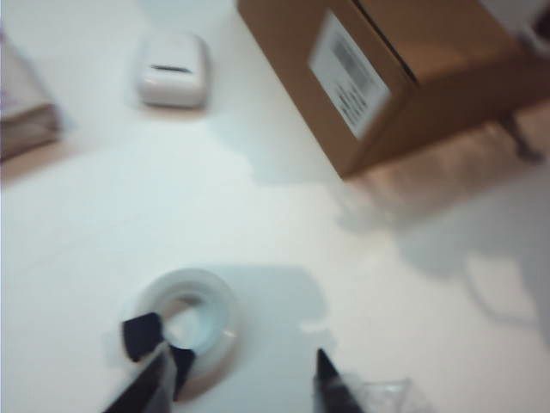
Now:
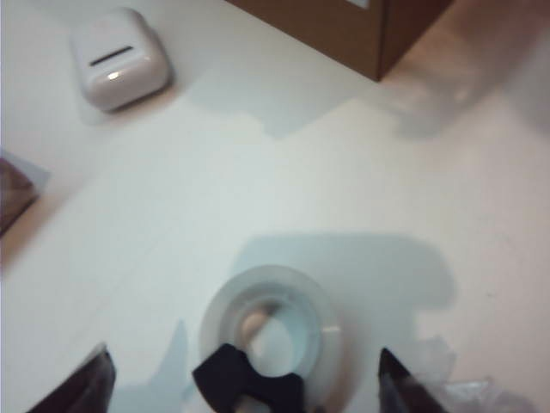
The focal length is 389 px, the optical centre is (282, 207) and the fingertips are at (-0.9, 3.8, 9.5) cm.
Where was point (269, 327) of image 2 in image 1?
[186, 313]
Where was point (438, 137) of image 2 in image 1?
[360, 236]
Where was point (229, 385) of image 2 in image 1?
[143, 341]
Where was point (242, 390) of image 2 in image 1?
[151, 348]
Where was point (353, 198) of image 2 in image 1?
[288, 249]
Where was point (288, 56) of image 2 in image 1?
[294, 132]
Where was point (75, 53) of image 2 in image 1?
[143, 52]
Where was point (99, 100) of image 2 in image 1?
[144, 93]
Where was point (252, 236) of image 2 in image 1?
[205, 247]
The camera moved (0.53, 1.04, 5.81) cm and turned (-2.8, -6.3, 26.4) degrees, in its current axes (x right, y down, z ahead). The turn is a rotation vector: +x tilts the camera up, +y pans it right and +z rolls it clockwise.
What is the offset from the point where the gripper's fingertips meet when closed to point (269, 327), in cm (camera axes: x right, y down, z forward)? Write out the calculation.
Same point in image 1: (186, 313)
Lens distortion: small, but the shift is too small to rely on once the turn is undone
Estimated depth ≈ 15.0 cm
Right of the camera = (x - centre x) × depth / focal length = (269 - 282) × 15.0 / 389 = -0.5 cm
Down from the camera = (y - centre y) × depth / focal length = (327 - 207) × 15.0 / 389 = 4.6 cm
From the fingertips = (right, down, depth) - fingertips = (-0.5, 4.6, 15.0) - (-0.9, 3.8, 9.5) = (0.4, 0.8, 5.5) cm
Between the fingers? no
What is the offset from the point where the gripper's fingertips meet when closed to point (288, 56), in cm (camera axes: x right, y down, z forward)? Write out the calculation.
Same point in image 1: (294, 132)
Lens distortion: small
With the camera's turn undone = (294, 132) rotated by (2.8, 6.3, -26.4) degrees = (296, 105)
Parallax in y = 105 - 56 = 49 px
Pixels from centre = 105 - 207 = -102 px
Depth = (focal length × move down - pixels from centre × move ahead) / parallax = (389 × 1.04 - (-102) × 5.81) / 49 = (404.56 - (-592.62)) / 49 = 997.18 / 49 = 20.4 cm
Right of the camera = (x - centre x) × depth / focal length = (288 - 282) × 20.4 / 389 = 0.3 cm
Down from the camera = (y - centre y) × depth / focal length = (56 - 207) × 20.4 / 389 = -7.9 cm
From the fingertips = (right, down, depth) - fingertips = (0.3, -7.9, 20.4) - (-0.9, 3.8, 9.5) = (1.2, -11.7, 10.9) cm
Between the fingers? no
